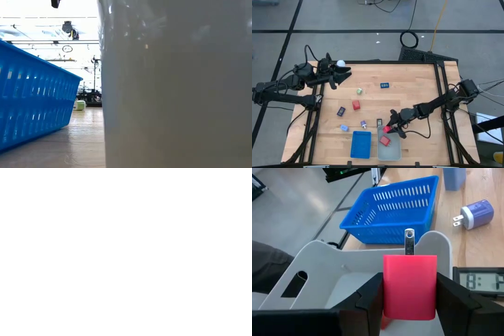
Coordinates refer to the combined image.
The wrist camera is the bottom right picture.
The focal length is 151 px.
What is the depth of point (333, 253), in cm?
21.4
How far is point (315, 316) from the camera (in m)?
0.034
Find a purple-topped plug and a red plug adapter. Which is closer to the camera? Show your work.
Purple-topped plug: pixel (474, 213), depth ≈ 20.2 cm
Red plug adapter: pixel (409, 285), depth ≈ 8.8 cm
Depths: 8.8 < 20.2
Closer: red plug adapter
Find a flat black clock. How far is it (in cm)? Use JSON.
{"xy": [486, 281], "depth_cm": 16.1}
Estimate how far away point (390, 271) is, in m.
0.091
